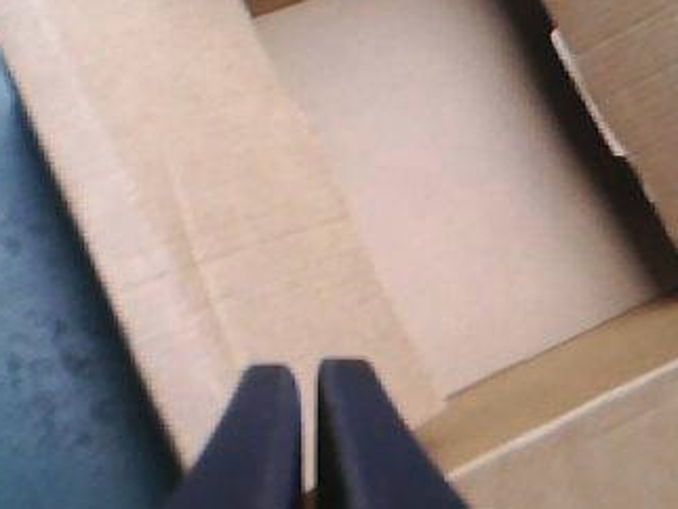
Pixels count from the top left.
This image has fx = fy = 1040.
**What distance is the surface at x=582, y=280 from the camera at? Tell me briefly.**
17.0 inches.

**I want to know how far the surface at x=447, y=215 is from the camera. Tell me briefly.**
It's 16.7 inches away.

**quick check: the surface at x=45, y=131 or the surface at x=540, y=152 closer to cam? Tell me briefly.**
Closer: the surface at x=45, y=131

